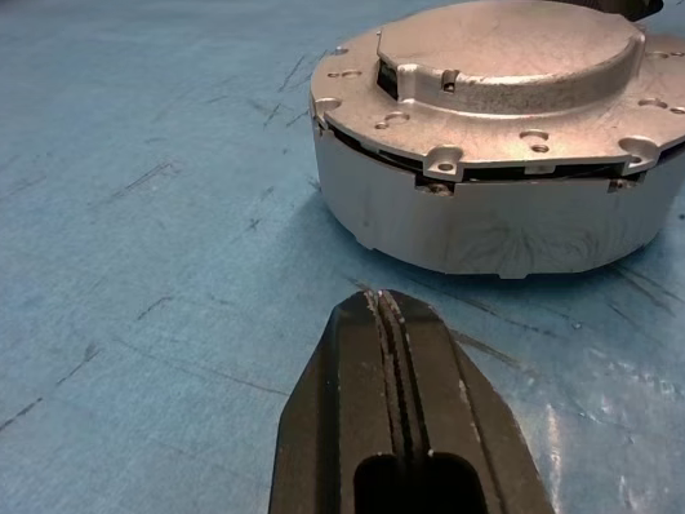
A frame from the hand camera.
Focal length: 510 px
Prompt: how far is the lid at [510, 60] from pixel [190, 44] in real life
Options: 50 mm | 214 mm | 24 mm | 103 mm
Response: 214 mm

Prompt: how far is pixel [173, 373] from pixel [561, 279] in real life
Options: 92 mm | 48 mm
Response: 92 mm

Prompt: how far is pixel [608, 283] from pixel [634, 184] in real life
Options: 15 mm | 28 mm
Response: 28 mm

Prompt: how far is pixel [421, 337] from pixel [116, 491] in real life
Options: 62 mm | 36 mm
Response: 62 mm

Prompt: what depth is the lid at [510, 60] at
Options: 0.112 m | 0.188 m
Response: 0.112 m

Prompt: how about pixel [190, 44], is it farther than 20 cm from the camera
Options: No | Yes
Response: Yes

